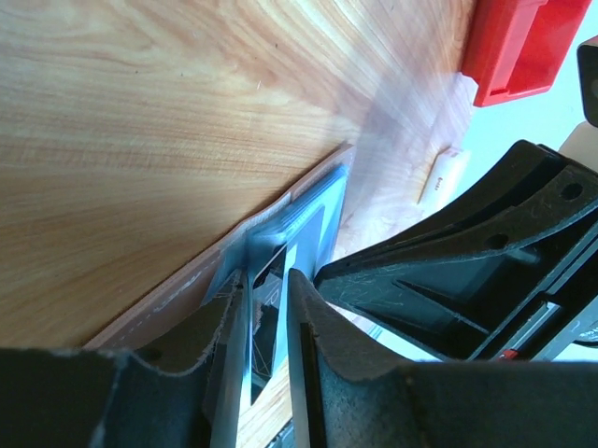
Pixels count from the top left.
Question: What's the z-distance of the point at x=204, y=280 from the camera in m? Round it.
Answer: 0.13

Question: Tell me how far it is between the point at x=423, y=289 and the point at x=518, y=287. [m] Round it.
Answer: 0.04

Question: I'd like the distance from the camera to the point at x=471, y=340. [m] Round it.
Answer: 0.19

Question: Okay, the point at x=510, y=329 versus the point at x=502, y=152: which one's closer to the camera?
Answer: point at x=510, y=329

Question: Along the viewing direction, how far away is the point at x=155, y=58 in m? Round it.
Answer: 0.08

Question: Depth estimate for the point at x=518, y=287, please. [m] Round it.
Answer: 0.18

Question: Depth estimate for the point at x=423, y=289, please. [m] Round it.
Answer: 0.19

